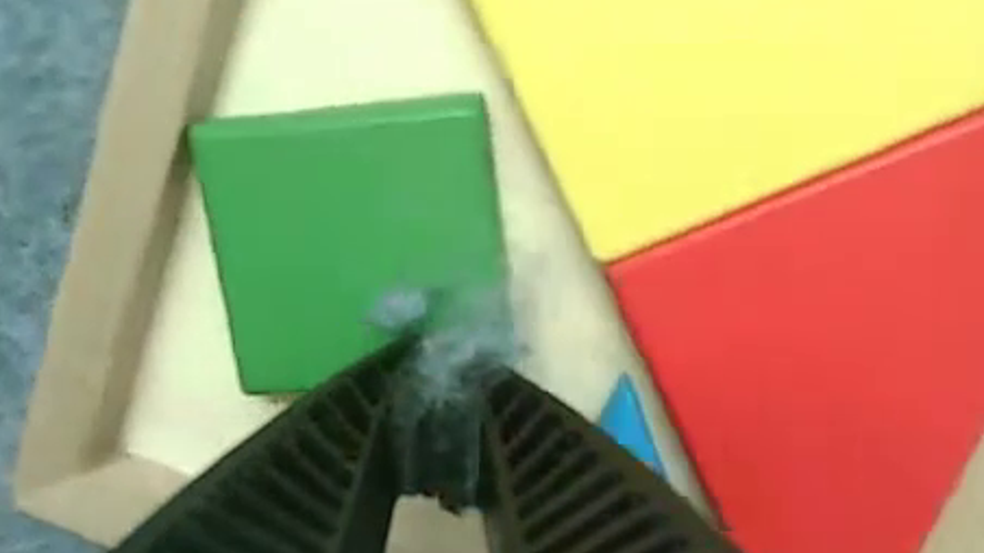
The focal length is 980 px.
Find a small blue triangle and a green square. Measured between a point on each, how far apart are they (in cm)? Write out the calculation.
Small blue triangle: at (621, 410), depth ≈ 12.4 cm
Green square: at (340, 205), depth ≈ 11.7 cm
Offset across the image ≈ 4.3 cm
Depth offset = 12.4 − 11.7 = 0.7 cm
Distance = √(offset across the image² + depth offset²) = √(4.3² + 0.7²) = 4.4 cm
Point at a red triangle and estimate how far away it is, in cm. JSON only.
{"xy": [834, 334], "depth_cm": 11.6}
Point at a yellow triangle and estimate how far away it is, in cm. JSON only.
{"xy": [719, 25], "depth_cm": 10.8}
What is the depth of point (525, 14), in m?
0.11
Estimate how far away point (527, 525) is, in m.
0.10
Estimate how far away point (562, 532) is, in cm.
9.4
